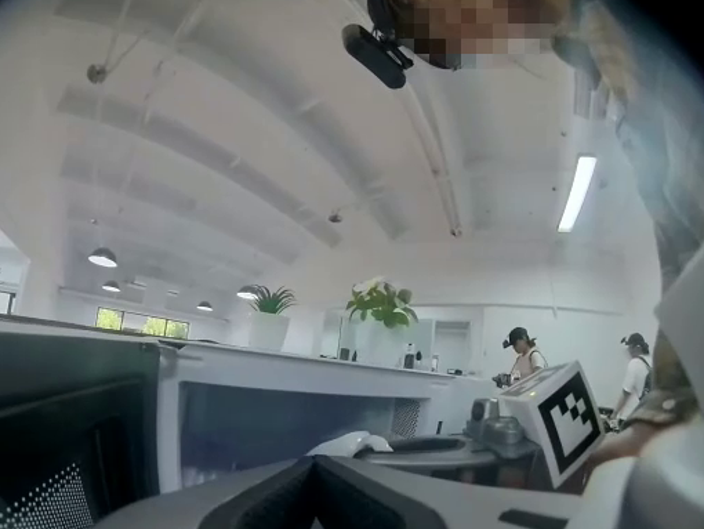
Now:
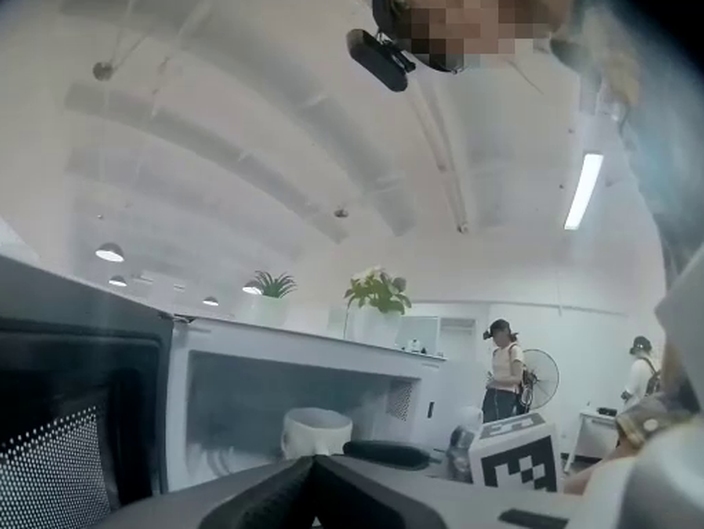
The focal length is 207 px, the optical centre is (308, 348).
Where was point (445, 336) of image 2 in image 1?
[439, 339]
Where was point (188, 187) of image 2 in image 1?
[182, 191]
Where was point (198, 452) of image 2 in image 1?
[194, 476]
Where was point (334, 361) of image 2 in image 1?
[341, 387]
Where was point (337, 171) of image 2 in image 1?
[331, 176]
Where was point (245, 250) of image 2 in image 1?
[239, 255]
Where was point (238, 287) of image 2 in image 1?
[232, 293]
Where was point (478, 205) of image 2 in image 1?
[472, 208]
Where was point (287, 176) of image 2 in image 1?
[282, 180]
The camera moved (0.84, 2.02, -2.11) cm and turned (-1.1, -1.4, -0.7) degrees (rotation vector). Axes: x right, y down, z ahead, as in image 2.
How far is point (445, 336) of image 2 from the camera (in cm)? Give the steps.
Same point in image 1: (439, 339)
Lens distortion: too large to triangulate
Estimated depth ≈ 364.2 cm
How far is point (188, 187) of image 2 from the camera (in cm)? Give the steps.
Same point in image 1: (182, 191)
Lens distortion: too large to triangulate
Estimated depth ≈ 279.7 cm
